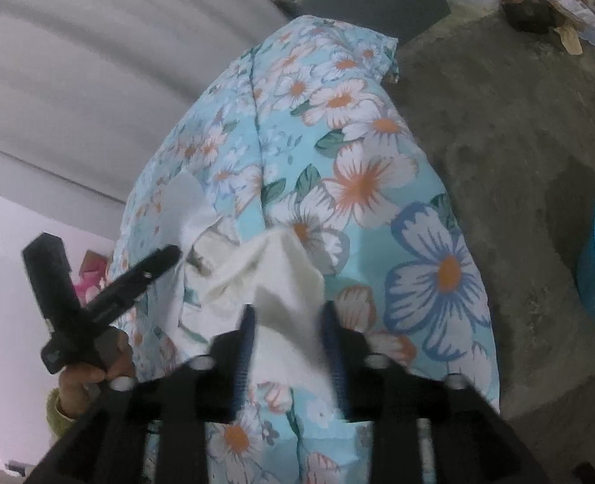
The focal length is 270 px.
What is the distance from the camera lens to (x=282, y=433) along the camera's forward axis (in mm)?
131

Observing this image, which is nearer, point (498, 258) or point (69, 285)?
point (69, 285)

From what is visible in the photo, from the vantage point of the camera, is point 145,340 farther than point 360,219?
Yes

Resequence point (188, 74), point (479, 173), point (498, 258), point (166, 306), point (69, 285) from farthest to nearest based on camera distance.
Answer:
point (188, 74) > point (479, 173) > point (498, 258) > point (166, 306) > point (69, 285)

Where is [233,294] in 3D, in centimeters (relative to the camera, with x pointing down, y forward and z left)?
(3.4, 17.3, 4.2)

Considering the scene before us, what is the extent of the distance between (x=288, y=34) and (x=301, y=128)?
0.820ft

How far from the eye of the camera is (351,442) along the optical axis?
4.29 inches

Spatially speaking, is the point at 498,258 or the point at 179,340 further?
the point at 498,258

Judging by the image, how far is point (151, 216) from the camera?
0.388m

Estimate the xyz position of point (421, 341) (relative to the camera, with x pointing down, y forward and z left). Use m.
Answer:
(0.046, 0.111, -0.058)

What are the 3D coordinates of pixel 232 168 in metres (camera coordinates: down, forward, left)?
(-0.071, 0.249, 0.062)

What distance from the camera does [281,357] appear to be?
0.131m

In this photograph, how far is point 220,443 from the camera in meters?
0.146

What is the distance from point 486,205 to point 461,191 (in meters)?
0.073

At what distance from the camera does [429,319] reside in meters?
0.112

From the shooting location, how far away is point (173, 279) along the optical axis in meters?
0.259

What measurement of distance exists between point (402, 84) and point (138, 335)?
3.252ft

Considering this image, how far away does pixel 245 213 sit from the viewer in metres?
0.209

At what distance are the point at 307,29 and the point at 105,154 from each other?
50.85 inches

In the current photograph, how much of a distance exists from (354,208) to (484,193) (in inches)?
21.86

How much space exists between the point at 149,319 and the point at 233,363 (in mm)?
260

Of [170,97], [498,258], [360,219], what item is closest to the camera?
[360,219]

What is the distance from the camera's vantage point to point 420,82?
718mm
